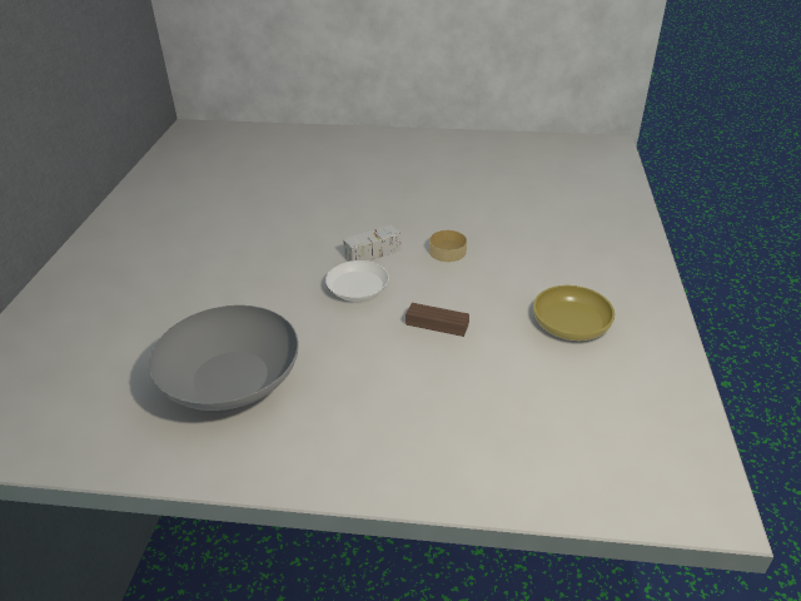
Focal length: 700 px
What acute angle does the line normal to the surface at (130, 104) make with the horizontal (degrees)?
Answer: about 0 deg
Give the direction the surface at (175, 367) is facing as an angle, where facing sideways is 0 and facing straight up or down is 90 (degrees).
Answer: about 54 deg
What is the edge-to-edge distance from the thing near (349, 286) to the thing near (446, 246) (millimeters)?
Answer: about 82 mm
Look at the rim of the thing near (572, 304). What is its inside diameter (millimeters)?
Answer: about 93 mm
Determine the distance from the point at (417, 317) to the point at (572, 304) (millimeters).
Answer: about 204 mm
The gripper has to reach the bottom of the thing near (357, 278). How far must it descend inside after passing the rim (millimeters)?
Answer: about 12 mm
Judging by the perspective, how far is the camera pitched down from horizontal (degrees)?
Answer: about 38 deg
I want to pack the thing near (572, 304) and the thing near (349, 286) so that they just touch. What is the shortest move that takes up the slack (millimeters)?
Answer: about 191 mm
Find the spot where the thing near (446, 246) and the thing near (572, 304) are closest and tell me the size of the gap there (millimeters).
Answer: about 141 mm
